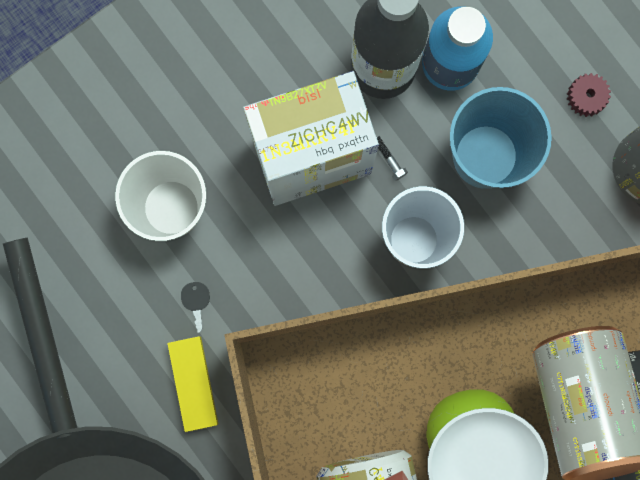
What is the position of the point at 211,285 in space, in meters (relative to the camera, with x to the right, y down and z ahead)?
(-0.097, 0.041, 1.200)

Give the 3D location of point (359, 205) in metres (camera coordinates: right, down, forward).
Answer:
(0.036, -0.031, 1.207)

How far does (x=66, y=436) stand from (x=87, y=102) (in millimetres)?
301

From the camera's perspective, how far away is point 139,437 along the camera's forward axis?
1142mm

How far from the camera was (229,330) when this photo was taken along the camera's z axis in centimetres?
119.6

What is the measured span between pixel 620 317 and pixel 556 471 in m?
0.148

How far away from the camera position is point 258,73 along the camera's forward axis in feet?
4.000

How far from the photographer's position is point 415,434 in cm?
118.4

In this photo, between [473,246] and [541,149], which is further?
[473,246]

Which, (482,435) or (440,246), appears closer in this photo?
(482,435)

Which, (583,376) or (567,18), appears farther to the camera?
(567,18)

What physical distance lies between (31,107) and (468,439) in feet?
1.608

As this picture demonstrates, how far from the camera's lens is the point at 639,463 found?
1.029 metres

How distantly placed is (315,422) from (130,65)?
1.191 feet

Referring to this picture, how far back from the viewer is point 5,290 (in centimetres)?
119.9

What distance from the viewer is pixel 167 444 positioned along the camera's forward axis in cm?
118.6

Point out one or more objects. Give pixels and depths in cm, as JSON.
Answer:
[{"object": "cup", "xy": [160, 195], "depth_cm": 120.4}]

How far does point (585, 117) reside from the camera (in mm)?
1216
